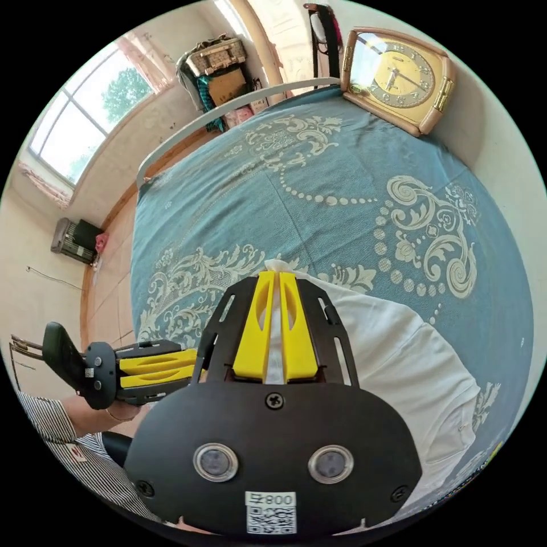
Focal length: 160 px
Input: How far off is pixel 395,263 from whoever took this picture, in m? Roughly is fine. Number only.
Output: 0.22
Input: Quick one: depth of pixel 218,370, in m? Roughly is fine. Number only.
Output: 0.06
Input: Is the gap between the camera and pixel 132,265 smaller than 0.7 meters?
Output: Yes.
Input: Depth of pixel 186,261 from the viewer, in m? Roughly is fine. Number only.
Output: 0.33
Input: As seen in the photo, which lies farther from the camera: pixel 400,186 or pixel 163,320?
Output: pixel 163,320
Input: Depth of pixel 292,163 from the viewer, in m? Roughly is fine. Number only.
Output: 0.32
Input: How long would a straight line from pixel 163,320 to pixel 400,186 be, in m? Roughly is fine. Number only.
Output: 0.59
